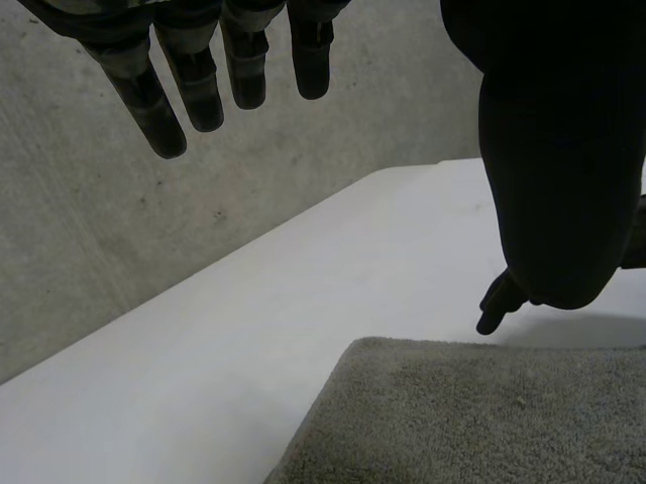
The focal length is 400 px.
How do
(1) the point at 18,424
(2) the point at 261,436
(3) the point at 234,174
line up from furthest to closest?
1. (3) the point at 234,174
2. (1) the point at 18,424
3. (2) the point at 261,436

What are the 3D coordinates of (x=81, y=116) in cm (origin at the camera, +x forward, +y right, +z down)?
(57.6, -35.6, -18.9)

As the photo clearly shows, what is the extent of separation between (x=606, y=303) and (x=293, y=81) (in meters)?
0.684

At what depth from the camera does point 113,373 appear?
1.536 ft

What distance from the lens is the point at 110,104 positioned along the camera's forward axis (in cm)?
59.9

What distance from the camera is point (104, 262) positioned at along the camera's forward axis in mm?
615

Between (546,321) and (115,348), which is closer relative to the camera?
(546,321)

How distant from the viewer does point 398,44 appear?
3.279ft

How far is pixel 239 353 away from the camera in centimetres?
42.2

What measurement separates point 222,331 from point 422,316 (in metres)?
0.241

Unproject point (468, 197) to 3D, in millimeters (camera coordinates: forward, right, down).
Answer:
(615, 225, -75)

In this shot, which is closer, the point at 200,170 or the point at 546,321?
the point at 546,321

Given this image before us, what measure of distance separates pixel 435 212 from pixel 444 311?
10.12 inches

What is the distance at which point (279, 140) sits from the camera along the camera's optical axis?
800mm

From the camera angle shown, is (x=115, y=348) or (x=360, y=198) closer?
(x=115, y=348)

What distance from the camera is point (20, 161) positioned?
53.6 cm

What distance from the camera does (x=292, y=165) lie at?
82.6 cm

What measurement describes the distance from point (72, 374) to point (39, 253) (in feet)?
0.605

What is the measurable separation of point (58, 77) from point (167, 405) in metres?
0.484

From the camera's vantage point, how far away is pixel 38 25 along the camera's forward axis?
53.5cm

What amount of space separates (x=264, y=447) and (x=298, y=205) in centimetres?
59.9

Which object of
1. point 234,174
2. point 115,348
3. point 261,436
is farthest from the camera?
point 234,174

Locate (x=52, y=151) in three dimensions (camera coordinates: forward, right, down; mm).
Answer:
(558, -385, -133)
